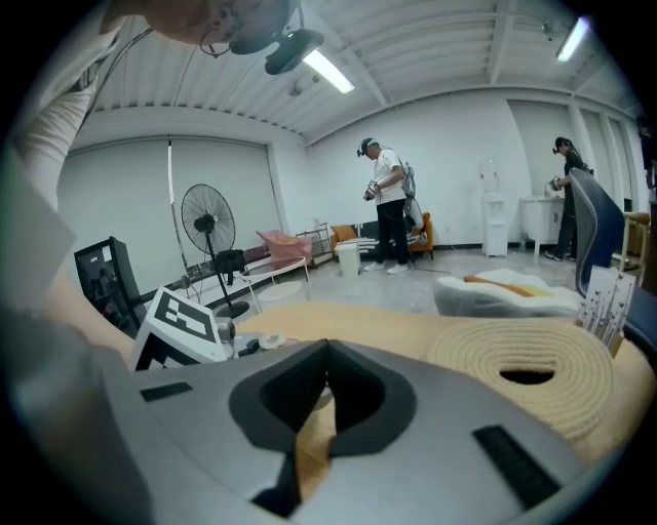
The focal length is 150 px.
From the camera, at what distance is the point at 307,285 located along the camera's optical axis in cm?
208.9

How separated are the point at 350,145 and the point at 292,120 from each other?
1.281 metres

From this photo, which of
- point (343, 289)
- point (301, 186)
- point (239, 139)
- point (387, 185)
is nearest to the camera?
point (387, 185)

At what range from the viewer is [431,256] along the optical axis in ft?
6.754

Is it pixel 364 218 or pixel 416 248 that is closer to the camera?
pixel 416 248

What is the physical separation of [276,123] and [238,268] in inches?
112.00

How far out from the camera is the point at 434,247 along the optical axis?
8.250ft

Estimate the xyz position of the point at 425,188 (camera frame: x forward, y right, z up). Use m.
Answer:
(2.315, 1.665, 1.310)

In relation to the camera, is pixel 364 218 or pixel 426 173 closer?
pixel 426 173

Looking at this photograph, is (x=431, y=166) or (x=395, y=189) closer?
(x=395, y=189)

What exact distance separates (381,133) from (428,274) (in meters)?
2.698

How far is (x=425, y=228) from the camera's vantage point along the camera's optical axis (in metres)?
2.001

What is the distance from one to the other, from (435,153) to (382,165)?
1.561m

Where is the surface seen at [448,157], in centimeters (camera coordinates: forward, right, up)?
(192.5, 197.2, 177.1)

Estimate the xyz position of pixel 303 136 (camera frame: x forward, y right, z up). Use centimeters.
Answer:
(302.8, -64.1, 296.8)

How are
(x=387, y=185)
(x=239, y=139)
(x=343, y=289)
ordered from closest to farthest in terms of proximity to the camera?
1. (x=387, y=185)
2. (x=343, y=289)
3. (x=239, y=139)

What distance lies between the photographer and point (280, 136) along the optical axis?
2.557 meters

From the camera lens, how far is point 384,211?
176.8cm

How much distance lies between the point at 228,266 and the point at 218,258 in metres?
0.188

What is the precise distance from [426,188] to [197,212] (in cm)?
341.8

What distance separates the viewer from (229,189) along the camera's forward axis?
2123 millimetres

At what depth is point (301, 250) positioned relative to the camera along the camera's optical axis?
223.1 centimetres

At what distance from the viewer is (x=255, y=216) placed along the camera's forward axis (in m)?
2.518
